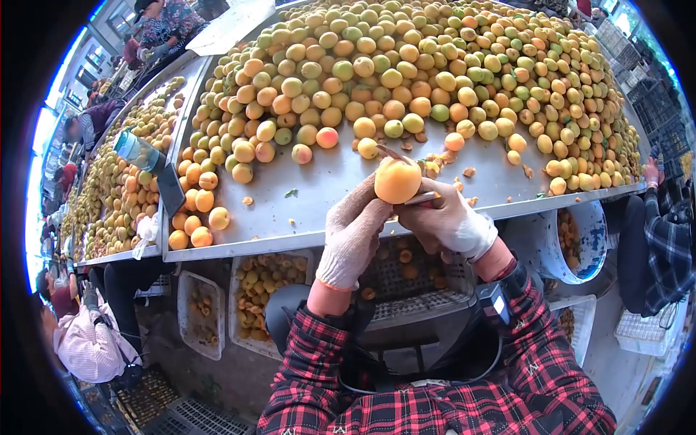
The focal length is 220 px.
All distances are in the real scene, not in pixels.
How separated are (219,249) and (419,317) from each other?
474 mm

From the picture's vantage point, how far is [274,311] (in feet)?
1.141

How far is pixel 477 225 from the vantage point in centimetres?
24.1

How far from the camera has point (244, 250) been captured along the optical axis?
1.243 ft

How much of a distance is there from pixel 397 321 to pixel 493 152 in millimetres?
461

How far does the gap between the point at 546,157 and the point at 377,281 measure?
688 millimetres

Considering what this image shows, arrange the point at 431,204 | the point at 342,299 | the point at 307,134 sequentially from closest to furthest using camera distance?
the point at 431,204 → the point at 342,299 → the point at 307,134

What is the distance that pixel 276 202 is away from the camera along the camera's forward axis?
44.7 cm

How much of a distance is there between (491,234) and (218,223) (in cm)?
51.3

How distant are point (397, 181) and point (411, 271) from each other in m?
0.623

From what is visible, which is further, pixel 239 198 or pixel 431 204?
pixel 239 198

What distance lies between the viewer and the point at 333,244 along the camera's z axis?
0.817 feet

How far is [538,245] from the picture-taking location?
1.745ft

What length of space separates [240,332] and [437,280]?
79.4cm

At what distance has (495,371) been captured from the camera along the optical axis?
291 mm

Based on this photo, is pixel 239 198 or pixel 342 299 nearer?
pixel 342 299

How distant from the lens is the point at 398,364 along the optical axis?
28.19 inches

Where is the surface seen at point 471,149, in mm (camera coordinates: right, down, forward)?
(239, -168, 459)

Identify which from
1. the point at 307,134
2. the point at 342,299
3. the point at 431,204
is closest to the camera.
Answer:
the point at 431,204

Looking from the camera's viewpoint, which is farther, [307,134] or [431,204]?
[307,134]

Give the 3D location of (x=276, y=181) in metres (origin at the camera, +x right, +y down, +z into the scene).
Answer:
(-0.203, -0.091, 0.463)

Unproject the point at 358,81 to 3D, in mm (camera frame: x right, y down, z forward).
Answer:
(-23, -341, 463)

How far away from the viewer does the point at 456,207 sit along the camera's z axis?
0.235 m
